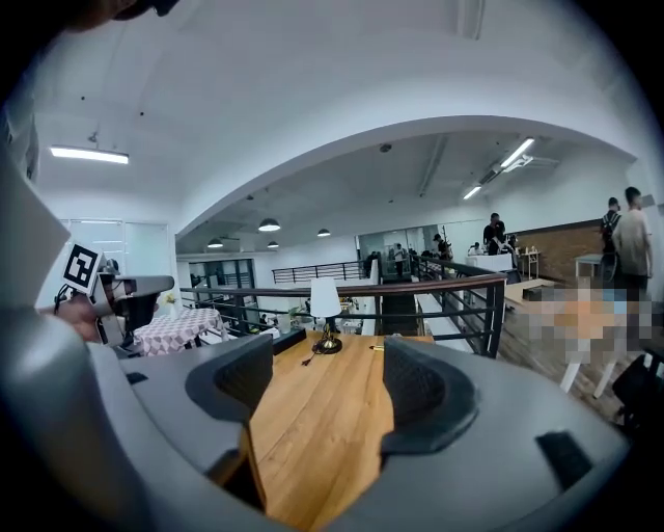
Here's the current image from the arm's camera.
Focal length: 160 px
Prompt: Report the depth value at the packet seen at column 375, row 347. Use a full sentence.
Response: The packet seen at column 375, row 347 has a depth from the camera of 2.4 ft.

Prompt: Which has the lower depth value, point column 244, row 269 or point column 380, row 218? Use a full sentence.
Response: Between point column 244, row 269 and point column 380, row 218, the one that comes first in depth is point column 380, row 218.

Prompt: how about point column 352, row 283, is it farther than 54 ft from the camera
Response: No

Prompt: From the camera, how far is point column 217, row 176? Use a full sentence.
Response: Along the camera's viewing axis, point column 217, row 176 is 5.8 ft out.

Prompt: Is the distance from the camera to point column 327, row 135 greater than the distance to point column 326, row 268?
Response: No

